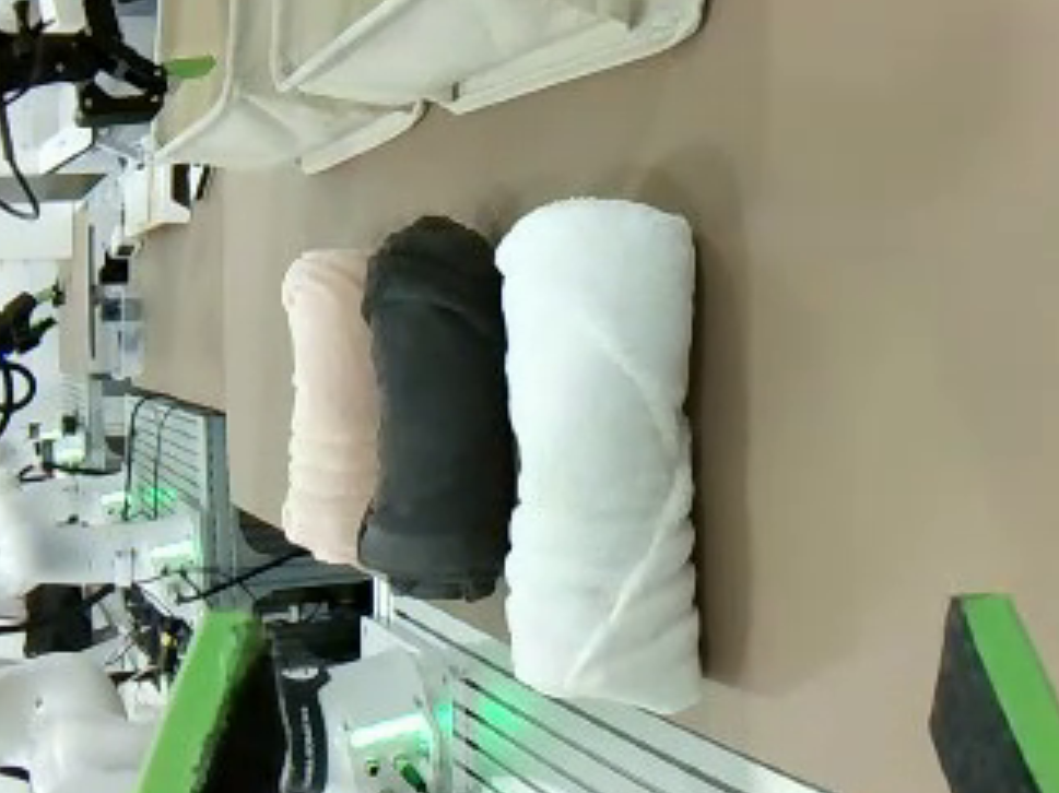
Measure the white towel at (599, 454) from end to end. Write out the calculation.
Real span ≈ 20.6 cm
Endpoints: (595, 201), (603, 699)
Apparent span = √((603 − 595)² + (699 − 201)²) = 498 px
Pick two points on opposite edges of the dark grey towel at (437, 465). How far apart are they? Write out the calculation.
Real span ≈ 20.8 cm
Endpoints: (434, 598), (443, 221)
Apparent span = √((443 − 434)² + (598 − 221)²) = 377 px
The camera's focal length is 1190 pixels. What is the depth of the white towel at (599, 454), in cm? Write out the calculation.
Depth = focal length × real span / apparent span = 1190 × 20.6 / 498 = 49.2 cm
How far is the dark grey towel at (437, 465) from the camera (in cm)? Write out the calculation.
Depth = focal length × real span / apparent span = 1190 × 20.8 / 377 = 65.7 cm
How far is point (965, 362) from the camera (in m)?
0.390
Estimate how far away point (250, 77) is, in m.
0.700
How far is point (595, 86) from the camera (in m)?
0.593
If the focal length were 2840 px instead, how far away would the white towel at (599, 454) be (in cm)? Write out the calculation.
Depth = focal length × real span / apparent span = 2840 × 20.6 / 498 = 117.5 cm
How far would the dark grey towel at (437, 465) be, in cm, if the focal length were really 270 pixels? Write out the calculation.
Depth = focal length × real span / apparent span = 270 × 20.8 / 377 = 14.9 cm
